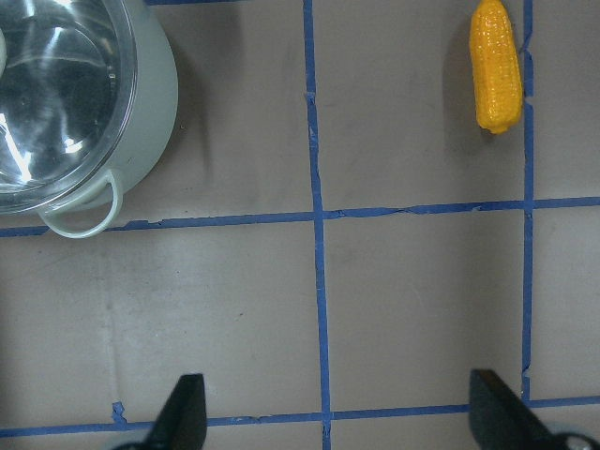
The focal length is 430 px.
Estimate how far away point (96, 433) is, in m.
0.509
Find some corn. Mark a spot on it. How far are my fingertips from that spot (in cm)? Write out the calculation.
Where the fingertips would meet: at (335, 385), depth ~ 16.0 cm
Corn: at (495, 65), depth ~ 43.0 cm
Forward = object depth - fingertip depth = 43.0 - 16.0 = 27.0 cm
Right of the fingertips ~ 17.8 cm
Down from the fingertips ~ -21.6 cm
Total distance = sqrt(forward**2 + right**2 + down**2) = sqrt(27.0**2 + 17.8**2 + (-21.6)**2) = 38.9 cm
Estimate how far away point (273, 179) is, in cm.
47.7
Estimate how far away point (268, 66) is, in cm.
46.3
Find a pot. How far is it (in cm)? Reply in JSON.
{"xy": [149, 104], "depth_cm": 36.4}
